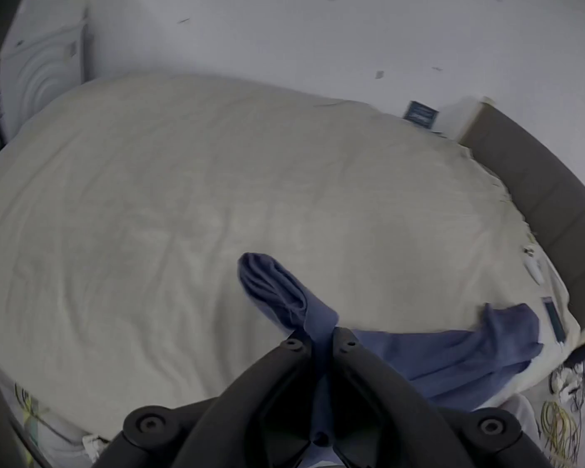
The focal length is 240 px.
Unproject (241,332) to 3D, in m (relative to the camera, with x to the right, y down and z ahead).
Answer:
(-0.065, 0.121, 0.273)

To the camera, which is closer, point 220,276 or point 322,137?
point 220,276

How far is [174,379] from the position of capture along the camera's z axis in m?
0.22

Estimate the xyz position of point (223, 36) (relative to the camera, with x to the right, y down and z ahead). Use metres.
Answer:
(-0.356, -0.900, 0.817)

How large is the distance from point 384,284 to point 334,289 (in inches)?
3.61

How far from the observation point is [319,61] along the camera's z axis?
0.90 meters

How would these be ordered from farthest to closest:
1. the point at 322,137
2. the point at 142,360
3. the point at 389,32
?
the point at 389,32
the point at 322,137
the point at 142,360

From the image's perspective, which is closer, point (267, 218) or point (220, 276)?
point (220, 276)

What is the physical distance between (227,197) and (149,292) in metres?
0.21

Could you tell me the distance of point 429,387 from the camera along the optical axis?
9.00 inches

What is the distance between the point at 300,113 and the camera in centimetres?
73.1

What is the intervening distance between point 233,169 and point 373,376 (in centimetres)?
45.1

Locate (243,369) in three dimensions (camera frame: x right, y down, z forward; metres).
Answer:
(-0.061, 0.158, 0.245)

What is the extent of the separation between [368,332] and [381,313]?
47 mm

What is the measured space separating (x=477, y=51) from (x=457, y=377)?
1.41m

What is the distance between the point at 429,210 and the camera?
0.52m

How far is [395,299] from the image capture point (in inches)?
13.61

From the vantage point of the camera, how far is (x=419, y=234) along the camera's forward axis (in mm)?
454

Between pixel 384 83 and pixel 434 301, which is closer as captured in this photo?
pixel 434 301

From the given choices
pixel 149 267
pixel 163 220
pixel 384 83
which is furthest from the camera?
pixel 384 83

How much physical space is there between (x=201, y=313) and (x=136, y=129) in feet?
1.69

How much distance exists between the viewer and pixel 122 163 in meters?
0.41

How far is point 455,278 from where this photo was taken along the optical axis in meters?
0.40
